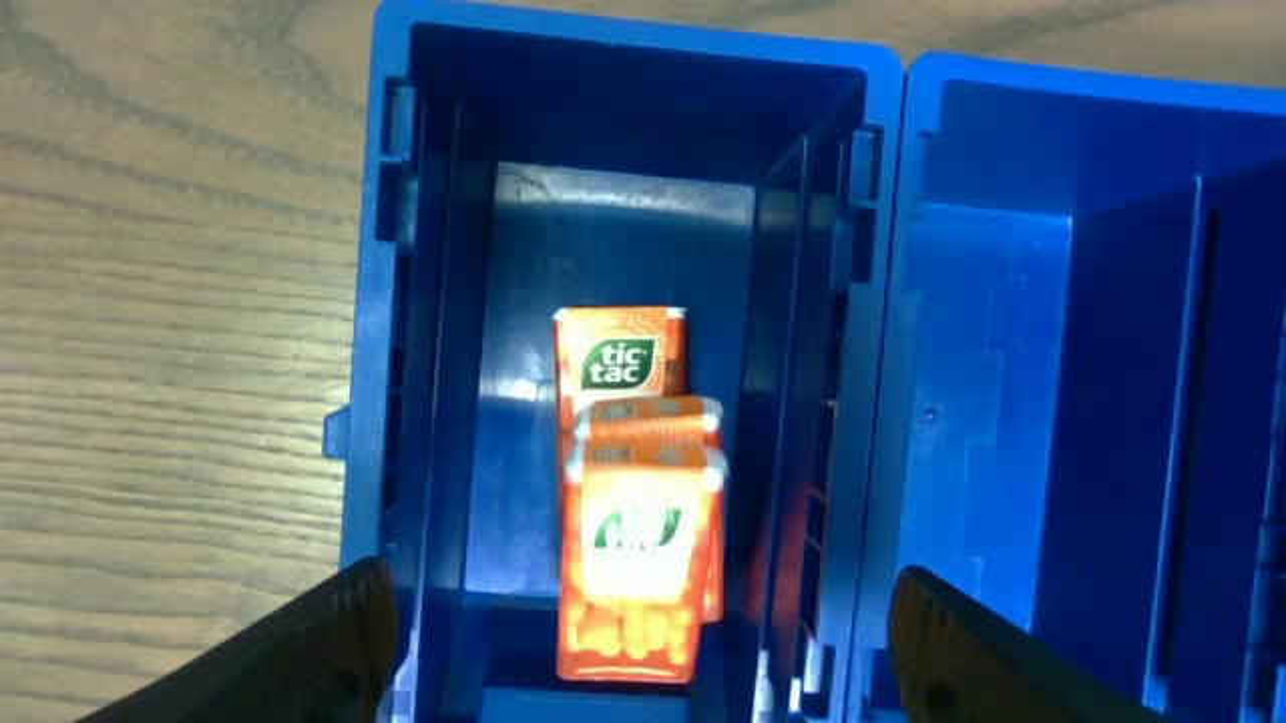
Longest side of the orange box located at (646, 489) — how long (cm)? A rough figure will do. 6
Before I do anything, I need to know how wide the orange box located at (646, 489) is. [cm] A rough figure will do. 3
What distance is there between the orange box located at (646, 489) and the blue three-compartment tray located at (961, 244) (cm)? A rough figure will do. 13
